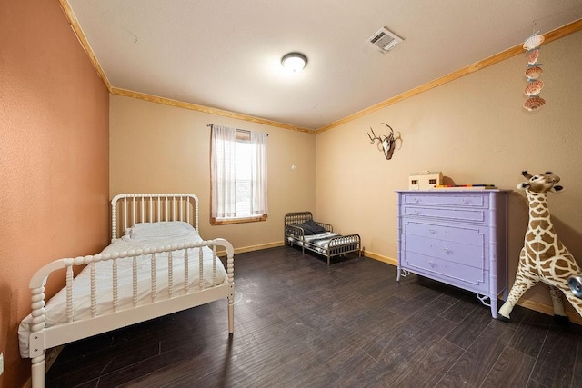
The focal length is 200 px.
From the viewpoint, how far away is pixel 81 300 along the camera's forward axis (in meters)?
1.18

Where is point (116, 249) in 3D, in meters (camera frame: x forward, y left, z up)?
(2.12, 1.82, -0.58)

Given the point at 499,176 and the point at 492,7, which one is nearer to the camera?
the point at 492,7

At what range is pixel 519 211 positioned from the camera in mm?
2000

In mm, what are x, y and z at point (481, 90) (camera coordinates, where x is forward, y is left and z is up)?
(2246, -2107, 1146)

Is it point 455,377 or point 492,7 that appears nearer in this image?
point 455,377

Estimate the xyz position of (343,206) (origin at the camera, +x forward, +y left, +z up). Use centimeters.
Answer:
(403, -104, -25)

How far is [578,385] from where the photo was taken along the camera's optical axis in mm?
1182

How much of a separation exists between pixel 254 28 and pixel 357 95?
71.3 inches

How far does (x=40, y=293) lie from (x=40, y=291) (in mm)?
14

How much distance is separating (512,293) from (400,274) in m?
0.99

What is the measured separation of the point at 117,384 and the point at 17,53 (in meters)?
1.94

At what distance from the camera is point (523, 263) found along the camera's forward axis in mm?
1743

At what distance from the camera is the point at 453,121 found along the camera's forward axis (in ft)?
8.13

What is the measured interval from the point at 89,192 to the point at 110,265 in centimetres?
94

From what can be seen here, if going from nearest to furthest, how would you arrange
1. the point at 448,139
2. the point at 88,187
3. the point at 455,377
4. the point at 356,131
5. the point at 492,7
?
the point at 455,377, the point at 492,7, the point at 88,187, the point at 448,139, the point at 356,131

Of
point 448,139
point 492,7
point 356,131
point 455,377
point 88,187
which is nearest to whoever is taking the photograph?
point 455,377

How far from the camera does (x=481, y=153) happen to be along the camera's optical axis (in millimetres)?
2254

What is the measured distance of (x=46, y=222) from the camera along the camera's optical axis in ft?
4.41

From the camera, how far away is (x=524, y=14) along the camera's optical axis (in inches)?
64.9

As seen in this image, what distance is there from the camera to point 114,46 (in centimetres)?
201

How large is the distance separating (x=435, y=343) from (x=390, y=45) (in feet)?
8.53

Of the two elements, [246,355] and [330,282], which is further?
[330,282]
